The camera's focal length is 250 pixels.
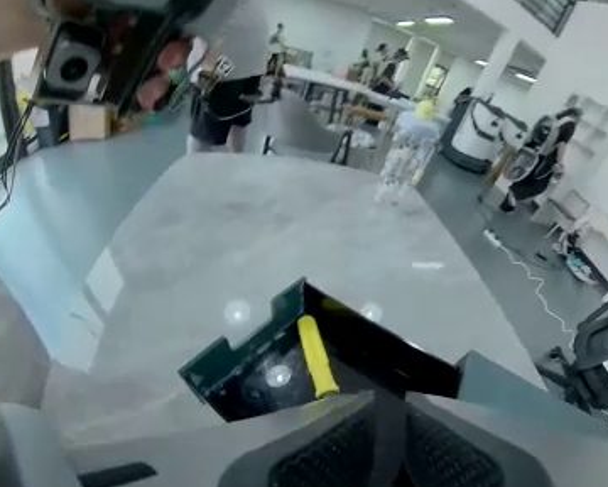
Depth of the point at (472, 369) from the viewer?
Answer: 0.15 m
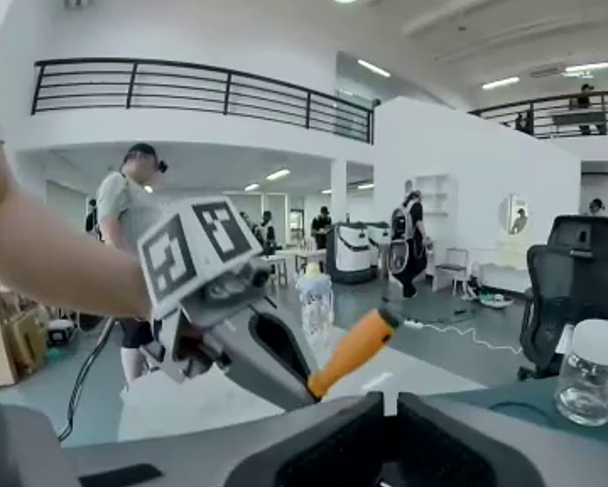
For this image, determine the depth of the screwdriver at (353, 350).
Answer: 0.17 m
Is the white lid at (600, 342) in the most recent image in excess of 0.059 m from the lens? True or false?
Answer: true
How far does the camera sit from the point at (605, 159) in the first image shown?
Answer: 1.72 m
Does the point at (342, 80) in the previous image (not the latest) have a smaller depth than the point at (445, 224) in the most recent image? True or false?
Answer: true
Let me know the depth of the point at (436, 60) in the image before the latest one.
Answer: 4.95 m
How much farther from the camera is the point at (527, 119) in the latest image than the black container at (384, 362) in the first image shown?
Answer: 3.55 m
